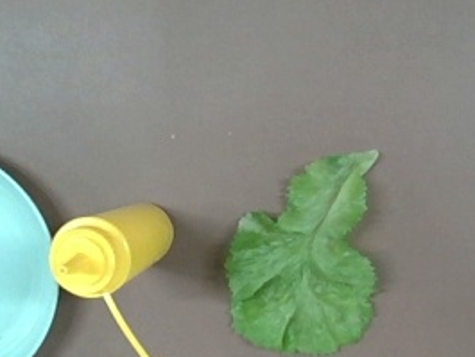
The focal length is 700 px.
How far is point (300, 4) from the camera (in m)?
0.506
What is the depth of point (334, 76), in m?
0.514
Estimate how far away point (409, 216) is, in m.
0.531
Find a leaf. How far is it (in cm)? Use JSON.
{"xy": [305, 262], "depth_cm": 53.0}
